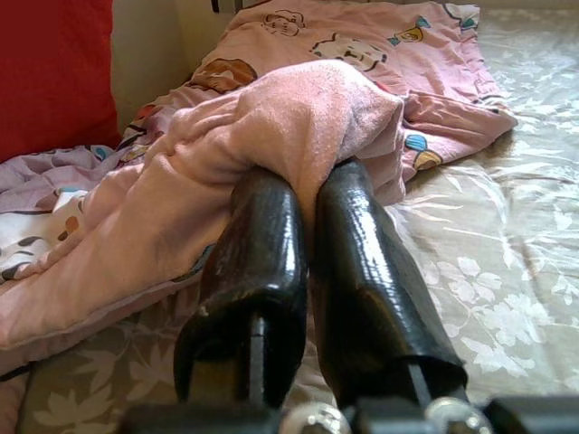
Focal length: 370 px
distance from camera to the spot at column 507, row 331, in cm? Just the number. 39.2
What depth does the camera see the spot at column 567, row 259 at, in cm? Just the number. 45.9
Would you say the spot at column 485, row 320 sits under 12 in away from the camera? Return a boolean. false
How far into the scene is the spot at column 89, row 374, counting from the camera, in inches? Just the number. 14.1
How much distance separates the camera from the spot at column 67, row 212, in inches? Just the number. 13.9
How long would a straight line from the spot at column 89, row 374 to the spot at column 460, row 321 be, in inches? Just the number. 15.5
